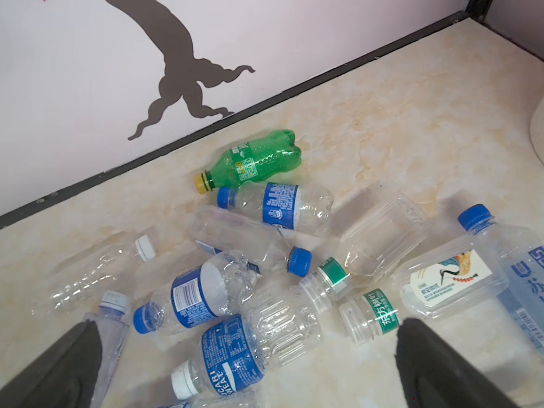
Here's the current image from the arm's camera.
How much should the end effector move right or left, up or down, and forward or back to get to the white cap at (181, 378) (centimetres)? Left 6.3 cm, down 24.7 cm, forward 13.7 cm.
Relative to where the hand is now, is the green bottle at (265, 156) left or right? Right.
How far ahead of the fingertips, along the gripper's axis, is the green bottle at (265, 156) (centimetres)? About 34.7 cm.
